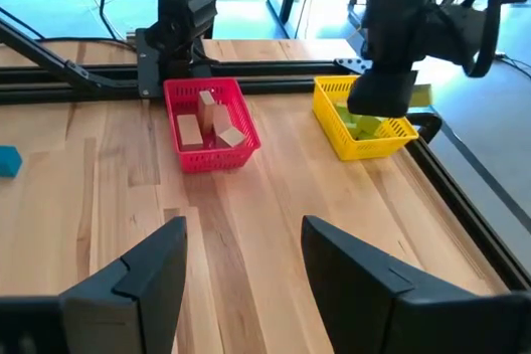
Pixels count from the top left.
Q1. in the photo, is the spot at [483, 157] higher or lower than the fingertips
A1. The spot at [483, 157] is higher in the photo.

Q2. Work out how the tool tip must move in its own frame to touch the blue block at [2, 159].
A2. It's 0.283m left, 0.072m down and 0.293m forward in the gripper's frame.

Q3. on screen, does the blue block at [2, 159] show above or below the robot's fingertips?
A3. In the image, the blue block at [2, 159] is above the robot's fingertips.

